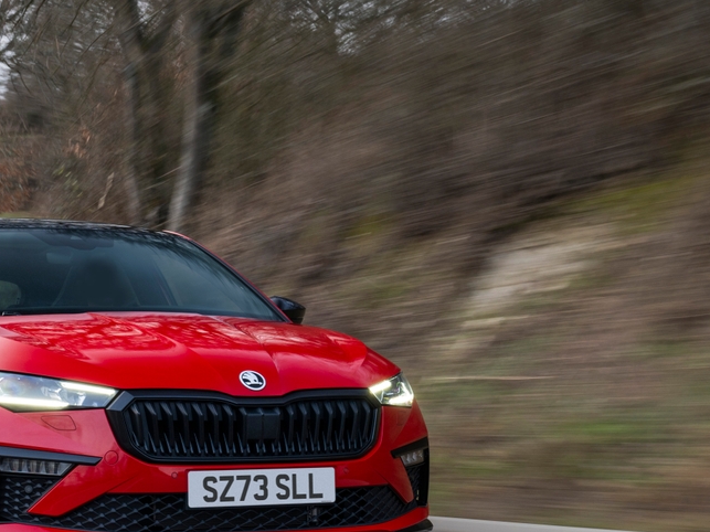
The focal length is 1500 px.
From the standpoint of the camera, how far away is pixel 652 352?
974 centimetres

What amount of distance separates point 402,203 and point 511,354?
330 cm

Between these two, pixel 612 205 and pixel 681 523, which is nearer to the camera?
pixel 681 523

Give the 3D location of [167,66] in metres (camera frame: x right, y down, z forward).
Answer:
(-2.40, -2.55, 19.03)

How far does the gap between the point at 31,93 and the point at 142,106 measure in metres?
6.24

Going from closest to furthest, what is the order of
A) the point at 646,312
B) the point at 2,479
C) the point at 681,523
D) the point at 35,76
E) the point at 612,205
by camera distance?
1. the point at 2,479
2. the point at 681,523
3. the point at 646,312
4. the point at 612,205
5. the point at 35,76

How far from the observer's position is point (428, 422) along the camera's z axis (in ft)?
34.9

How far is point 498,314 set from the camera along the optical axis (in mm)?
12043

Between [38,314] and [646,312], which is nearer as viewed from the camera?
[38,314]

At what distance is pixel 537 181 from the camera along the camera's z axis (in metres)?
13.0

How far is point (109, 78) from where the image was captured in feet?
66.3

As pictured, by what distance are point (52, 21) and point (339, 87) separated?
7242 millimetres

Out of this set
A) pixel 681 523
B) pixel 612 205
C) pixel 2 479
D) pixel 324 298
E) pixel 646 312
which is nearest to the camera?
pixel 2 479

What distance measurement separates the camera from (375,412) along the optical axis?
586 cm

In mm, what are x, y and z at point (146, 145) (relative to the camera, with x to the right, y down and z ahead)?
(-2748, -1592, 19559)

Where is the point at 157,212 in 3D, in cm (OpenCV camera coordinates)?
(-259, -70, 1948)

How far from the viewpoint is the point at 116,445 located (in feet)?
17.5

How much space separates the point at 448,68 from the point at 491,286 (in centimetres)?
230

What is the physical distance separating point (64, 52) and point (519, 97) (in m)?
9.87

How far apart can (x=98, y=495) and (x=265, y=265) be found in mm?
10674

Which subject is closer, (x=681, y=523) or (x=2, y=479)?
(x=2, y=479)

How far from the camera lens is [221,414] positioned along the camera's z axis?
18.0 ft

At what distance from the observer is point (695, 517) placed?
23.6 ft
